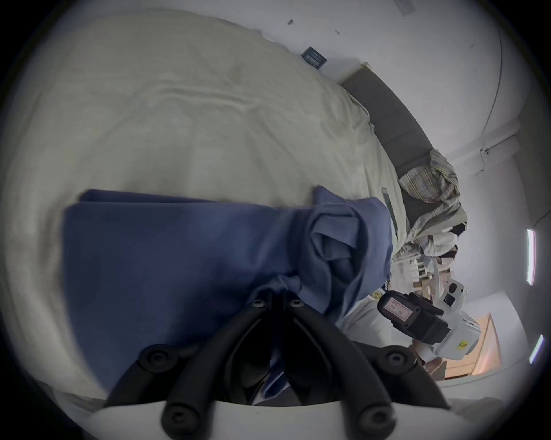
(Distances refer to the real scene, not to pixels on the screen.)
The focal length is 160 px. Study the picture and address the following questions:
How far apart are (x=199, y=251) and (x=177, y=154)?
3.23 inches

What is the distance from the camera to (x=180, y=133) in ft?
0.386

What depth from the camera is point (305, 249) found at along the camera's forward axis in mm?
140

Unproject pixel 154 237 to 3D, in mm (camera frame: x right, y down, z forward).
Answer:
(-80, 11, 88)

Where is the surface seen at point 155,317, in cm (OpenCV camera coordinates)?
(-7.9, 6.4, 7.6)

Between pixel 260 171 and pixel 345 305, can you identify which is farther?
pixel 260 171

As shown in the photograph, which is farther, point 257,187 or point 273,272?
point 257,187

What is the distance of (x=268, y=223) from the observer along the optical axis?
5.55 inches

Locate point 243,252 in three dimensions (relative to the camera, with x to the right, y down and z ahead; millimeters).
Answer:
(-25, 25, 125)

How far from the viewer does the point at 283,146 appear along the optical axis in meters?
0.205

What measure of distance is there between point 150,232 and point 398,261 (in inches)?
117.29

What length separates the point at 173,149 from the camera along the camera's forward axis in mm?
112

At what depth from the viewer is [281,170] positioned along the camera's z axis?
189mm

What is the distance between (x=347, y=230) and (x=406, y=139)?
2.847ft

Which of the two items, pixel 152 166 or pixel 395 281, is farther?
pixel 395 281

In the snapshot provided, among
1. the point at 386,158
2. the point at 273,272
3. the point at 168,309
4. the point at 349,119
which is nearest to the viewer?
the point at 168,309

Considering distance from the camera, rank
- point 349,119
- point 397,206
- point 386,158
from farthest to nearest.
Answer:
point 386,158 → point 397,206 → point 349,119

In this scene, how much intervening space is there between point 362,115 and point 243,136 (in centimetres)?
88.2

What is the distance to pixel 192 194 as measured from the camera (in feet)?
0.377

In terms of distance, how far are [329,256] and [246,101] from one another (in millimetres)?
222

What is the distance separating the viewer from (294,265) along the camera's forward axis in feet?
0.472

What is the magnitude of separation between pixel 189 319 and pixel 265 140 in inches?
7.84

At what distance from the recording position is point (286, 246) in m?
0.144
